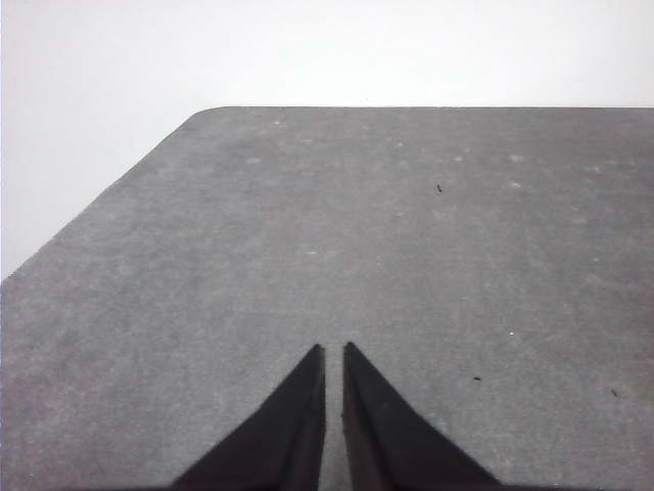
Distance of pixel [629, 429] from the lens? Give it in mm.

236 mm

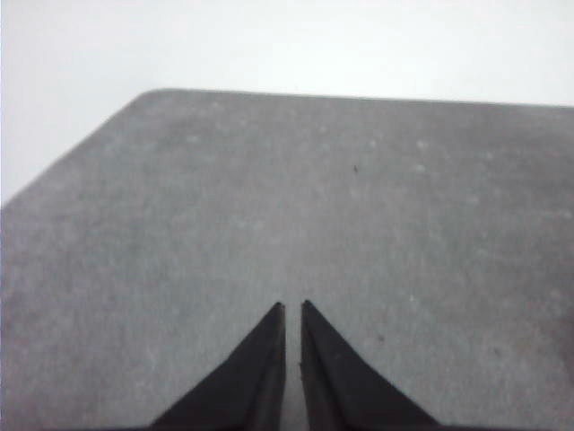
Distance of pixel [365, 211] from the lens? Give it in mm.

397 mm

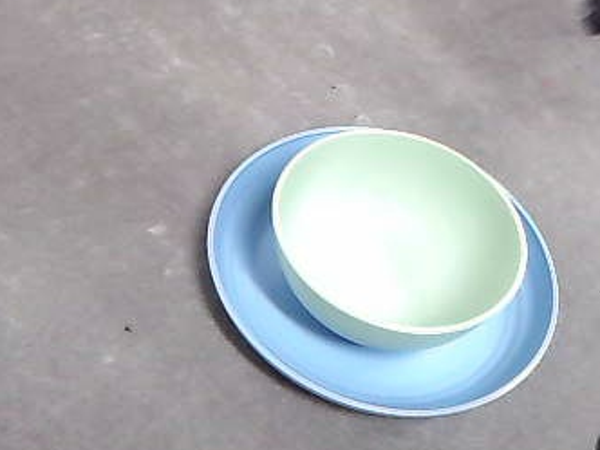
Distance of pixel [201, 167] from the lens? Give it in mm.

512 mm

